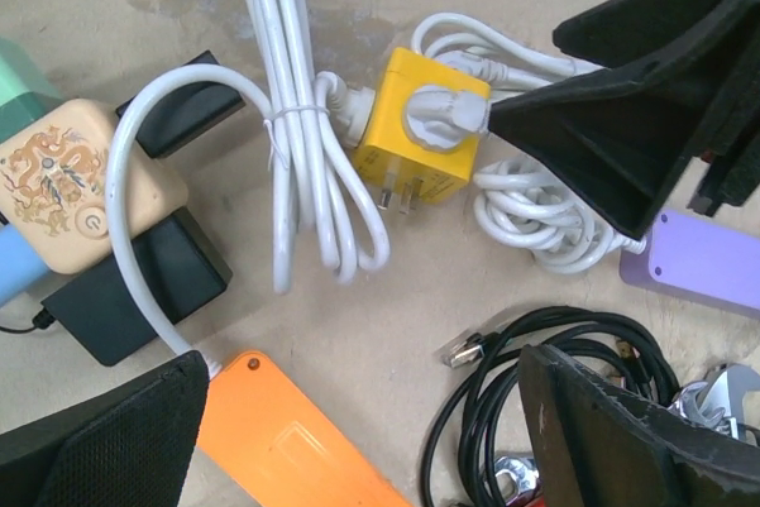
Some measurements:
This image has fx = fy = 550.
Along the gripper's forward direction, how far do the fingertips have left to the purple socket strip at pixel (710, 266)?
About 161 millimetres.
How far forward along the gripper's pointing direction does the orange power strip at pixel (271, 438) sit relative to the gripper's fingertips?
About 31 millimetres.
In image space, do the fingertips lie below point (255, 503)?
No.
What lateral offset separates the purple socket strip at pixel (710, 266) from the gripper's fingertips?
218 millimetres right.
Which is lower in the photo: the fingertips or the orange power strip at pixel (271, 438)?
The orange power strip at pixel (271, 438).
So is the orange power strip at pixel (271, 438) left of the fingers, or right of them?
Left.
